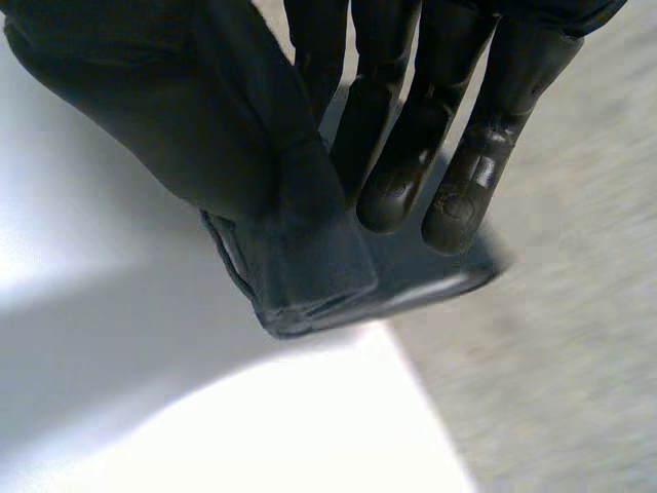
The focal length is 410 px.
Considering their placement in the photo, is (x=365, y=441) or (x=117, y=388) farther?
(x=365, y=441)

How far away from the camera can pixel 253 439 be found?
11.91 inches

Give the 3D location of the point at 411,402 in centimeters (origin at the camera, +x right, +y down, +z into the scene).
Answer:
(11.7, 21.6, 54.8)

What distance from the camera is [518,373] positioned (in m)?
0.58

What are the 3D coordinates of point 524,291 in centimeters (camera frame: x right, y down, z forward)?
(27.7, 6.7, 55.9)

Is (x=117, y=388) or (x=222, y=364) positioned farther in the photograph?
(x=222, y=364)

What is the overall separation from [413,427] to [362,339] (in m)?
0.13

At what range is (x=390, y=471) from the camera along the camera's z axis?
431 millimetres

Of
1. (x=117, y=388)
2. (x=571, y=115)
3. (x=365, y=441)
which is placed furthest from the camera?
(x=571, y=115)

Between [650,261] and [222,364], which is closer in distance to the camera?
[222,364]

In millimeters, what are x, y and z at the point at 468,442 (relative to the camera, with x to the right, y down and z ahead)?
(222, 307, 619)

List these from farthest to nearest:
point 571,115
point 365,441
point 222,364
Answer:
1. point 571,115
2. point 365,441
3. point 222,364

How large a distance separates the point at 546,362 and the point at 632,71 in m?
0.38

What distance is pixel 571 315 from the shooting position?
0.54 m

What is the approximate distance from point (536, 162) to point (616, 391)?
0.32 meters

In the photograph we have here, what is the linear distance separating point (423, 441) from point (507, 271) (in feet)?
0.84

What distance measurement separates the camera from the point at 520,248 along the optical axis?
0.55m

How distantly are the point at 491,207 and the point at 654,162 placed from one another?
0.19 metres

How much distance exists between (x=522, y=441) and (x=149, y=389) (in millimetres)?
555

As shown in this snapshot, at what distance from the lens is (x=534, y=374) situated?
0.57 m

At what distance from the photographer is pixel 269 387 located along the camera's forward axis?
0.34 m

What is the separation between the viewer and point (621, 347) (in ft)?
1.71

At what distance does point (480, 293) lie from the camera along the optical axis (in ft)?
1.92
